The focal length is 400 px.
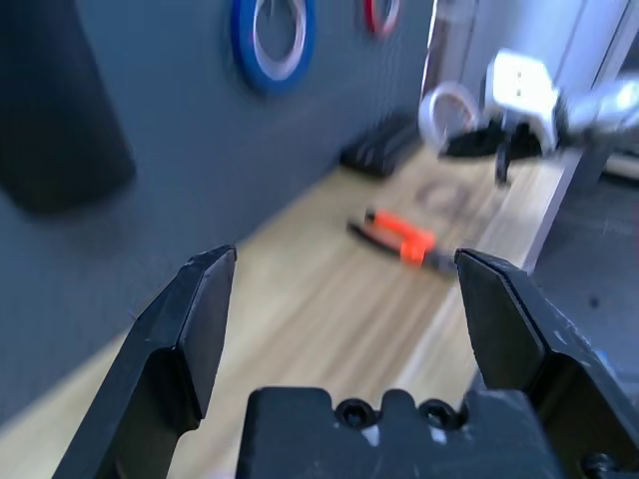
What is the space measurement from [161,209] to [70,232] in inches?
3.13

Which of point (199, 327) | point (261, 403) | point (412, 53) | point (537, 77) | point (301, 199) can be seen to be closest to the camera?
point (261, 403)

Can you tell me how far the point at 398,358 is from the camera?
0.350 meters

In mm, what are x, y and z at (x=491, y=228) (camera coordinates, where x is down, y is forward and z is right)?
(-16, 496, 217)

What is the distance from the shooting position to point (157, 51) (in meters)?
0.304

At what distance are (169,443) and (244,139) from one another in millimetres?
367

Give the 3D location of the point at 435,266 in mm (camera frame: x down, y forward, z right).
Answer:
(29, 431, 127)

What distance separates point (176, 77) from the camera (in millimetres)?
326

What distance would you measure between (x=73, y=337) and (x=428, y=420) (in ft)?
1.159

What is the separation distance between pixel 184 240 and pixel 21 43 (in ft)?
0.838

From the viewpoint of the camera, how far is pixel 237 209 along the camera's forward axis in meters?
0.445

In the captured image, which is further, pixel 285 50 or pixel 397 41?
pixel 397 41

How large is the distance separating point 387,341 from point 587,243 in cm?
133.8

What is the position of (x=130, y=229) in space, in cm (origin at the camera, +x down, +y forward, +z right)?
(-1.0, 34.0, -16.3)

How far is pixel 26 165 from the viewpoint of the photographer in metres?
0.177

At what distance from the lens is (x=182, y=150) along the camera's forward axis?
1.166 ft

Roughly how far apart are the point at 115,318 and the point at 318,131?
0.330 meters

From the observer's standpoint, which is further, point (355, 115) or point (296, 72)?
point (355, 115)

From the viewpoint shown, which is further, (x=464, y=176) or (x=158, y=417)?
(x=464, y=176)

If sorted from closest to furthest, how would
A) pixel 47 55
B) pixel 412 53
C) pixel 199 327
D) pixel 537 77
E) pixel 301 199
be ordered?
pixel 199 327 → pixel 47 55 → pixel 537 77 → pixel 301 199 → pixel 412 53

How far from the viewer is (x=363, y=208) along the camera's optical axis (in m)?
0.533

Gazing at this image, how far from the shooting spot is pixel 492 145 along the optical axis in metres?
0.391

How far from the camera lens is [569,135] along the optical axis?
0.370m
